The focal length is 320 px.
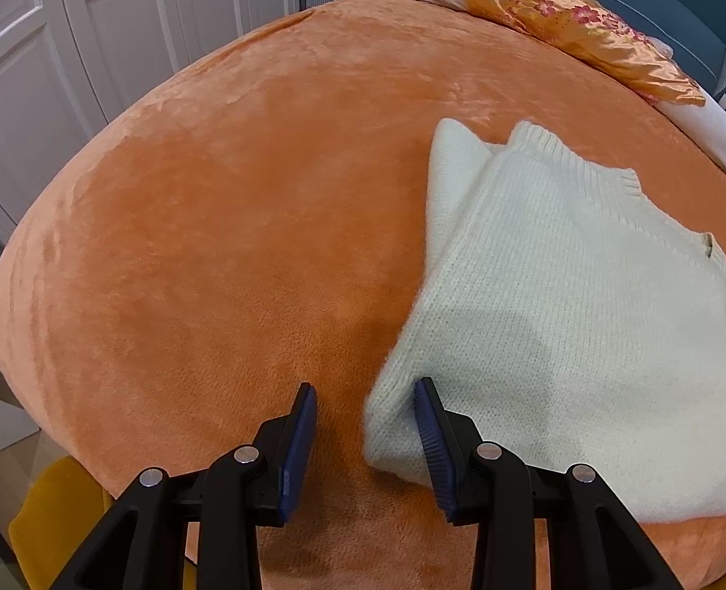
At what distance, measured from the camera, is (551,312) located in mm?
124

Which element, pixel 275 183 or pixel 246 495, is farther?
pixel 275 183

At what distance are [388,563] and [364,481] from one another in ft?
0.124

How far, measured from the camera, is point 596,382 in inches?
4.35

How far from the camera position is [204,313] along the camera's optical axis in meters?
0.139

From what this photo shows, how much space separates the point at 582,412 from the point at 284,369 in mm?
128

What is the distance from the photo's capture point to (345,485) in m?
0.109

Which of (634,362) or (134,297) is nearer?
(634,362)

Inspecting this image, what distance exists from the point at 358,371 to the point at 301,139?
0.166 m

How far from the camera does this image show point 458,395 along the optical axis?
4.30 inches

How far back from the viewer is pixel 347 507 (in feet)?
0.343

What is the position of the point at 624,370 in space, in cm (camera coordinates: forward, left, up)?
(11.2, -12.3, -3.4)

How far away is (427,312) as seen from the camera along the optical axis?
0.377 feet

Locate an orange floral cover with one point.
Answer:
(573, 21)

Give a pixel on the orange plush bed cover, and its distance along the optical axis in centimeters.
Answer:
(231, 248), 15.7 centimeters

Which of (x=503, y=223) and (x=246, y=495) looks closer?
(x=246, y=495)

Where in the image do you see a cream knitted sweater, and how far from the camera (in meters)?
(573, 301), 0.130 meters

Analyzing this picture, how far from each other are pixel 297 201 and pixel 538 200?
134 mm

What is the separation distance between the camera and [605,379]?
111mm

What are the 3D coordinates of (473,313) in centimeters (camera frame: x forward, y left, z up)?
(11.7, -4.2, -0.7)
